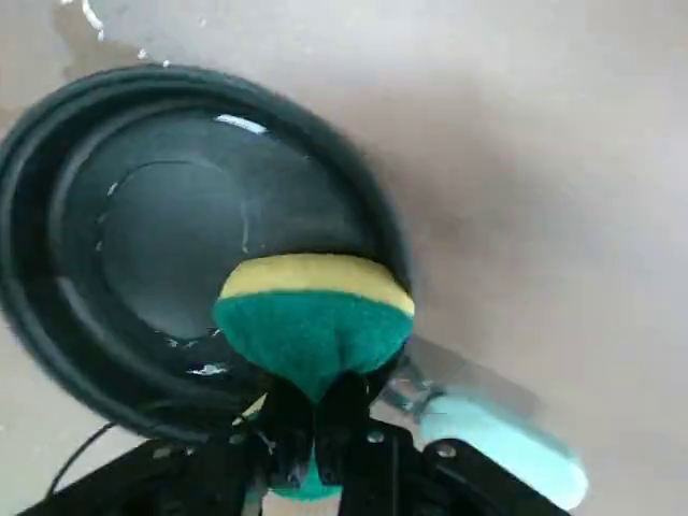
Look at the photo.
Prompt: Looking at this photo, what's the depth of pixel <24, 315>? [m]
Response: 0.170

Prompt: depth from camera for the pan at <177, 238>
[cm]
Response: 17.5

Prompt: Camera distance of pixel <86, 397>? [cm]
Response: 18.4

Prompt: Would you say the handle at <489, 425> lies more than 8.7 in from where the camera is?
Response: No

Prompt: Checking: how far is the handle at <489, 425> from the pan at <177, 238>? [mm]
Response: 145

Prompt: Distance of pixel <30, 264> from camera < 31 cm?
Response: Yes

